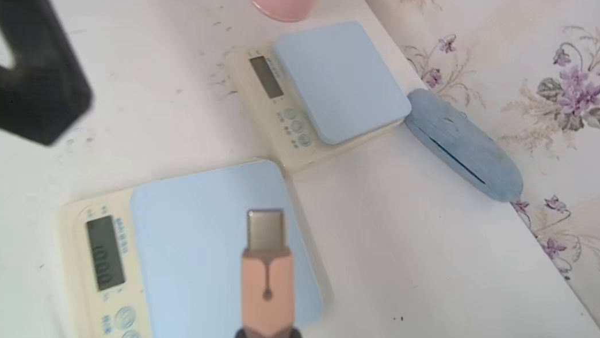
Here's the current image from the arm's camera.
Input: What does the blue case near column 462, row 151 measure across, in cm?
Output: 5.5 cm
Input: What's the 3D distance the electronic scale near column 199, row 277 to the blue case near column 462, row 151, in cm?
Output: 31.3 cm
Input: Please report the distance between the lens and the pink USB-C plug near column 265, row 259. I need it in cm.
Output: 7.6 cm
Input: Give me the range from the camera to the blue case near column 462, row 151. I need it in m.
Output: 0.427 m
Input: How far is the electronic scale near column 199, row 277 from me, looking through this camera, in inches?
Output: 10.8 in
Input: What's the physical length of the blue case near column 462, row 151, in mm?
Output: 157 mm
